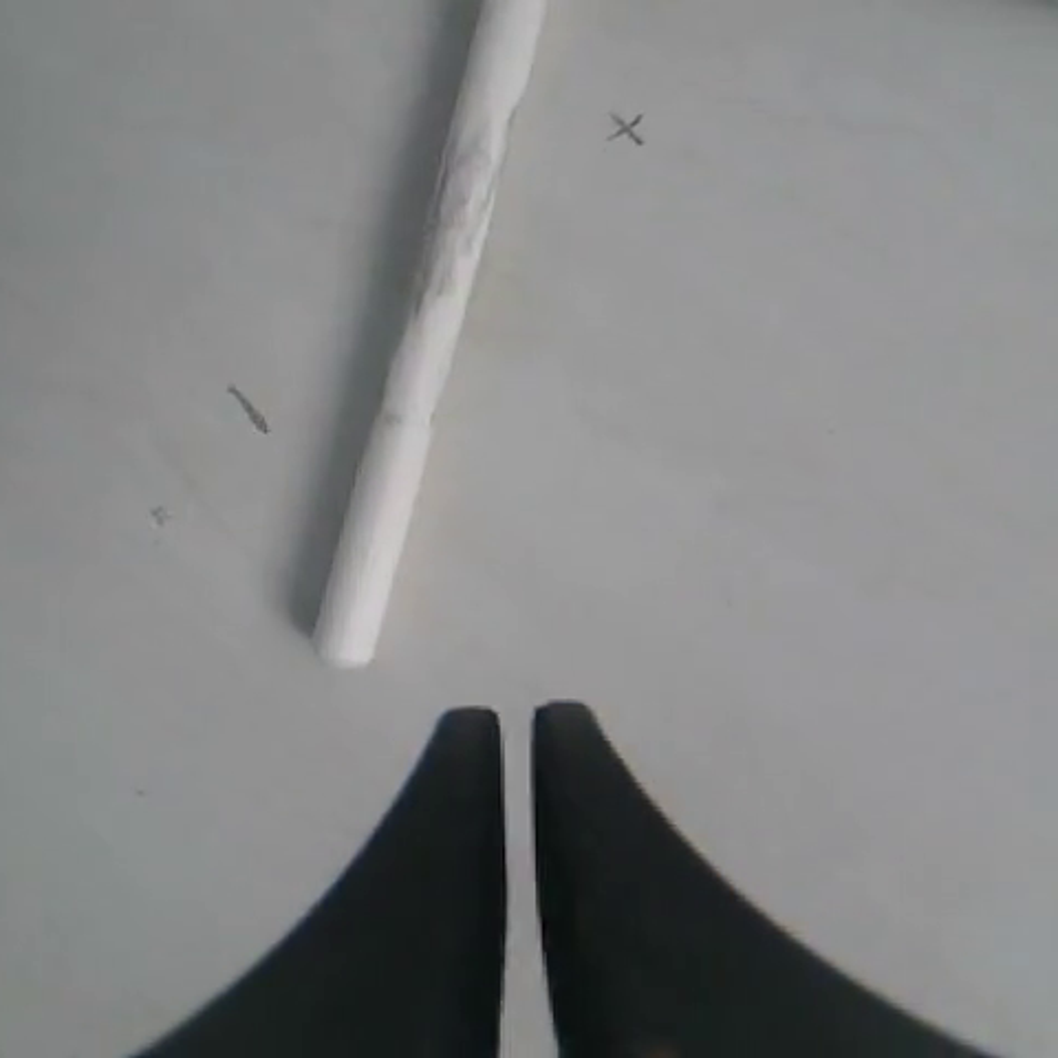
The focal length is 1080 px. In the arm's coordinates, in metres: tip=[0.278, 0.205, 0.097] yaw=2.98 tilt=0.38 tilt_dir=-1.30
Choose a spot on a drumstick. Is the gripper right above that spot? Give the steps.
Drumstick: at (415, 380)
Going straight down, the gripper lands at: (583, 634)
Offset right in the picture ≈ -0.041 m
Offset up in the picture ≈ 0.056 m
Picture right, in the arm's axes = (cos(yaw), sin(yaw)) = (cos(2.98), sin(2.98)) = (-0.987, 0.161)
Picture up, in the arm's axes = (-sin(yaw), cos(yaw)) = (-0.161, -0.987)
Move = offset right × picture right + offset up × picture up = -0.041 × (-0.987, 0.161) + 0.056 × (-0.161, -0.987) = (0.031, -0.062) m
Goal = tip + move = (0.278, 0.205) + (0.031, -0.062) = (0.309, 0.143) m
Distance to move = √(0.031² + (-0.062)²) = 0.069 m
Lined up (within 0.02 m)? 0.069 ≥ 0.02, so no
